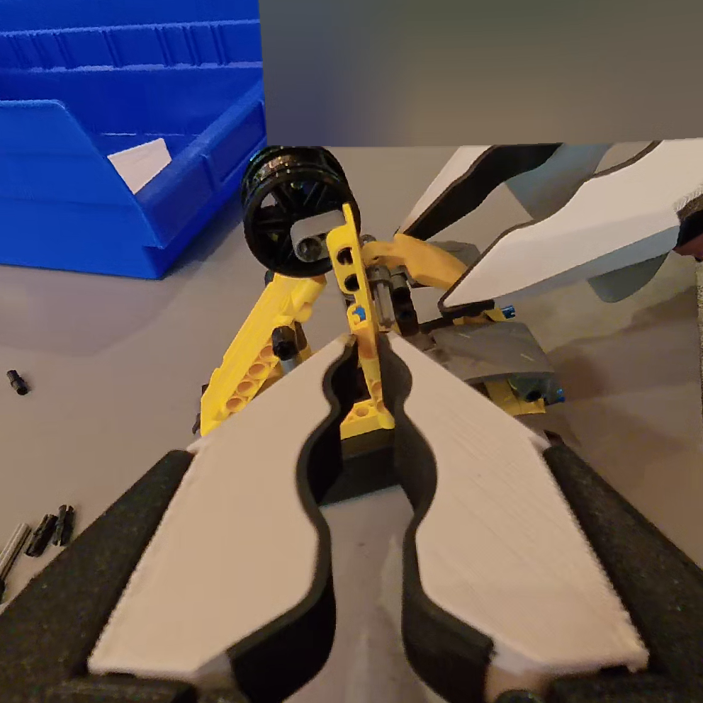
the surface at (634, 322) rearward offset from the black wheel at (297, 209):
105 mm
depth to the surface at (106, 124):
508 mm
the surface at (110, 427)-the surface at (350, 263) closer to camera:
the surface at (350, 263)
